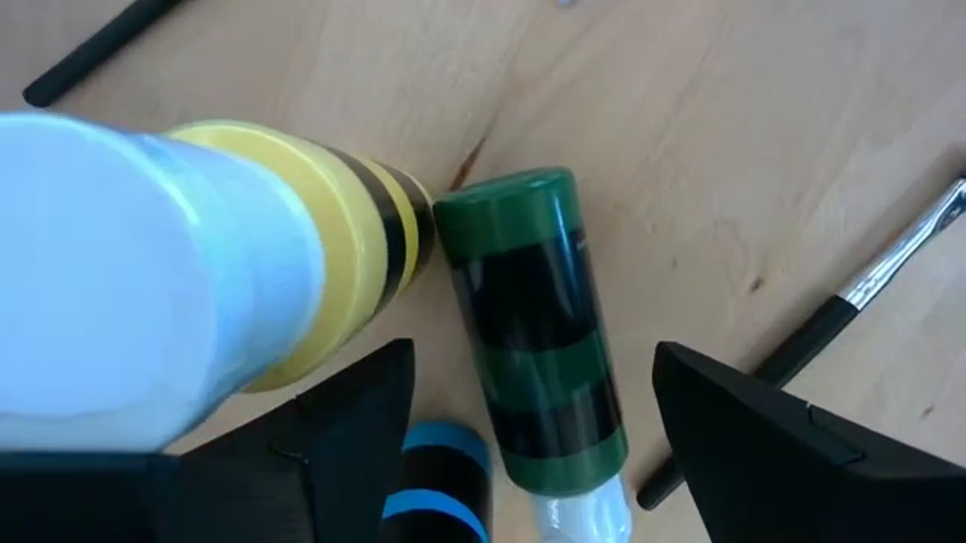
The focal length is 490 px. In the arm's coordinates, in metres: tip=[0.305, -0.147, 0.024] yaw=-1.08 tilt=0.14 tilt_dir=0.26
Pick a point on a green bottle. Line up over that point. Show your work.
Green bottle: at (538, 338)
Where the gripper would land: (532, 361)
Error right in the picture ~ 0.001 m
Error up in the picture ~ 0.005 m
Picture right, in the arm's axes = (cos(yaw), sin(yaw)) = (cos(-1.08), sin(-1.08)) = (0.471, -0.882)
Picture up, in the arm's axes = (-sin(yaw), cos(yaw)) = (0.882, 0.471)
Move = error right * picture right + error up * picture up = 0.001 * (0.471, -0.882) + 0.005 * (0.882, 0.471) = (0.005, 0.001) m
New position = tip + move = (0.305, -0.147) + (0.005, 0.001) = (0.310, -0.146) m
Distance to move = sqrt(0.005**2 + 0.001**2) = 0.005 m
Lined up before the move (within 0.02 m)? 0.005 < 0.02, so yes
